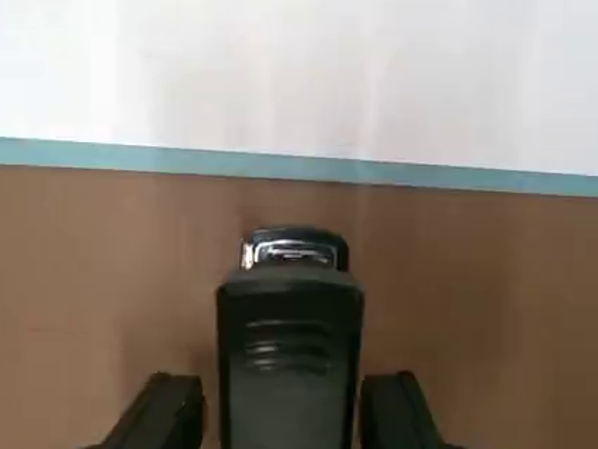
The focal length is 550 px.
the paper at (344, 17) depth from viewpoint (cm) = 20
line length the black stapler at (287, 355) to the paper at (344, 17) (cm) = 13
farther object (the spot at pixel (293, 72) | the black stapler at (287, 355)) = spot at pixel (293, 72)
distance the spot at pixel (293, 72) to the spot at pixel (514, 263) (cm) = 11
